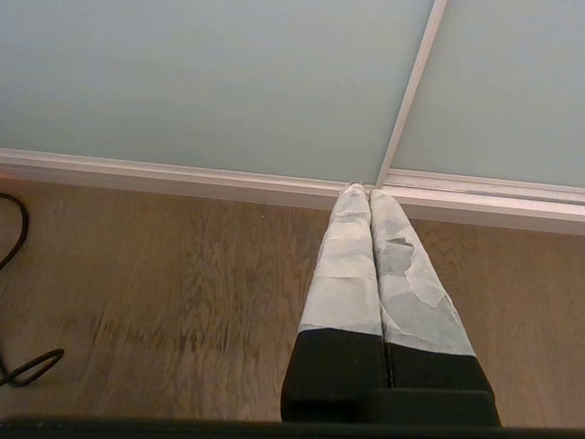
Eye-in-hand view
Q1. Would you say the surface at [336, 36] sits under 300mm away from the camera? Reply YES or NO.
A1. NO

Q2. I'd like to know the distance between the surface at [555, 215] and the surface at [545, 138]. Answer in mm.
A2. Roughly 241mm in a straight line.

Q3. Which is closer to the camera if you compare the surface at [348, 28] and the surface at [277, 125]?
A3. Pretty sure it's the surface at [348, 28].

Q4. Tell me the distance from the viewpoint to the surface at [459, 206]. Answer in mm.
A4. Looks like 755mm.

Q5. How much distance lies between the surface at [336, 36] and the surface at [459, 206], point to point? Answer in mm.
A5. It's about 452mm.

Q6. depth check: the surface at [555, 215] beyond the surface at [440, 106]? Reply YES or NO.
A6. YES

